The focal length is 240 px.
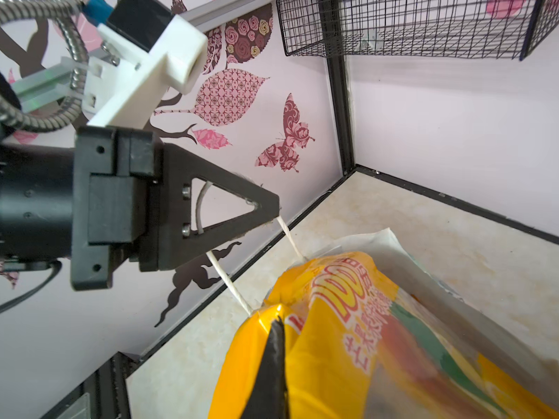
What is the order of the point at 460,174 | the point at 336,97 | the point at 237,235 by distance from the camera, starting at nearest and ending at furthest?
the point at 237,235 → the point at 460,174 → the point at 336,97

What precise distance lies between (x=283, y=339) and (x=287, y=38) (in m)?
0.510

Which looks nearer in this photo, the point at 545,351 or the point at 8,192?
the point at 8,192

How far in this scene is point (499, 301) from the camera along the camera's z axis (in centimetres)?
36.8

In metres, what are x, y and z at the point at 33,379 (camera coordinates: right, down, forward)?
(-0.438, 0.284, 0.442)

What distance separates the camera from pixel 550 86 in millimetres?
333

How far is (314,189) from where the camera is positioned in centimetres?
70.1

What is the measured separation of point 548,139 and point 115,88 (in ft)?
1.906

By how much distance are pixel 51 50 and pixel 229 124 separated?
0.854ft

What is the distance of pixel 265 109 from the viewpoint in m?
0.508

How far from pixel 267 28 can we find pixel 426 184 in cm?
49.4

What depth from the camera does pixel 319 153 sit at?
661 millimetres

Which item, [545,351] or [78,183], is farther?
[545,351]

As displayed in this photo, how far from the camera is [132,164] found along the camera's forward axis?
0.346 ft

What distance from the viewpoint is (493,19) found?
1.085ft

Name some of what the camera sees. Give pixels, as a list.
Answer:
- yellow snack (340,326)

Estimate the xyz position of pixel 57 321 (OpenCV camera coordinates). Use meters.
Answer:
(-0.389, 0.184, 0.429)

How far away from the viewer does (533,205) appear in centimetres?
42.9
